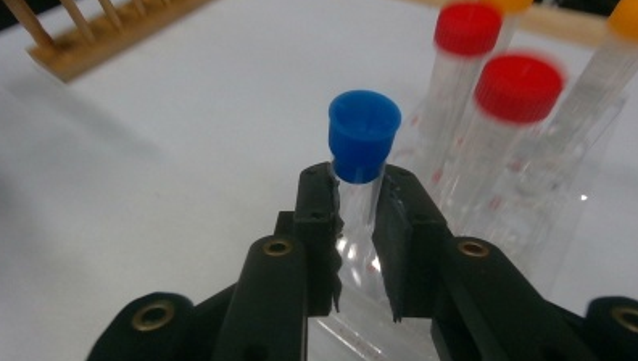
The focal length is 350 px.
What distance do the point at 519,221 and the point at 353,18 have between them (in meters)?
0.262

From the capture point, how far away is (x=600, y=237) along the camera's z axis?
0.644ft

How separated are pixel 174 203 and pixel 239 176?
46 mm

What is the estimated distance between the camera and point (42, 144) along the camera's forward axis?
0.926 feet

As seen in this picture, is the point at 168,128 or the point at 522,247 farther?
the point at 168,128

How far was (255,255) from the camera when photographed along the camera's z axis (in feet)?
0.231

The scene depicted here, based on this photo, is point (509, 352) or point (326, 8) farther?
point (326, 8)

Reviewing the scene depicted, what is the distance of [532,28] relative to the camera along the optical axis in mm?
357

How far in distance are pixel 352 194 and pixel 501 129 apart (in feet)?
0.162

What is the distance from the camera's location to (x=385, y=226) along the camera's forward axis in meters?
0.090

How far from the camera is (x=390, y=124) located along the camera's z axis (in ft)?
0.212

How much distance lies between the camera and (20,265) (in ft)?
0.709

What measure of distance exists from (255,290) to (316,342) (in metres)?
0.131

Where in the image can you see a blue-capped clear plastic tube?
(361, 155)

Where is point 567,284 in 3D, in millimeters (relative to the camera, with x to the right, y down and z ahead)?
(131, 55, 183)

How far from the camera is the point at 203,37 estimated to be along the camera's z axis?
14.28 inches

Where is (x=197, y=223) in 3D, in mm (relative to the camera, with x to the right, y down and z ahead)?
(-78, 27, 225)

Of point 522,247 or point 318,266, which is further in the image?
point 522,247
